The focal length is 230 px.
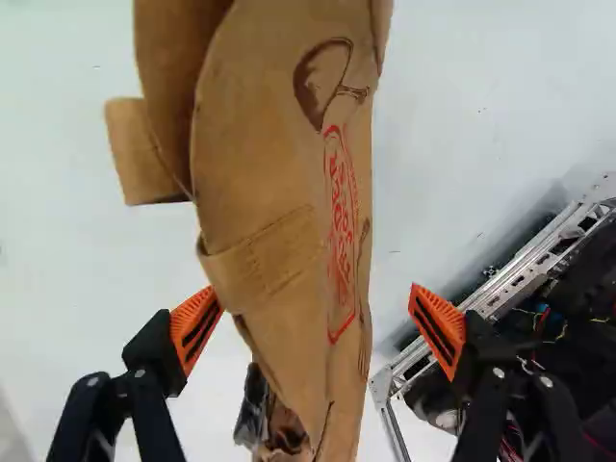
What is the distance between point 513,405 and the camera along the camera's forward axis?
0.099 m

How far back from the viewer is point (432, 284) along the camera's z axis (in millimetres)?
474

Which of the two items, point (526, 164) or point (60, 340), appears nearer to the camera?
point (526, 164)

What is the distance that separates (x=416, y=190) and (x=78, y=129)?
20.36 inches

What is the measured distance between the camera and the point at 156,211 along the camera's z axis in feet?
1.218

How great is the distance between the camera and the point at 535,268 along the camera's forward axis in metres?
0.369

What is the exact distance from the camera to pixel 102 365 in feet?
1.582

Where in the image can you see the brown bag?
(280, 183)

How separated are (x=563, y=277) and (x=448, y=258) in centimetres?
16.6

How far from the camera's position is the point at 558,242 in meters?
0.359

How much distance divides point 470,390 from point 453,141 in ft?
1.226

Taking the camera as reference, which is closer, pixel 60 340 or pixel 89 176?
pixel 89 176

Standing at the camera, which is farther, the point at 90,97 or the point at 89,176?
the point at 89,176

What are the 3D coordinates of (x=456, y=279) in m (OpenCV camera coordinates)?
(0.289, 0.083, 0.471)

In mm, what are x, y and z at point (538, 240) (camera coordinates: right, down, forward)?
(373, 1, 379)

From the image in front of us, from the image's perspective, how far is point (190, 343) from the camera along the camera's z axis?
129 millimetres

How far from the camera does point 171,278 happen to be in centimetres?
41.7

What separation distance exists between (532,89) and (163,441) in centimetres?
56.0
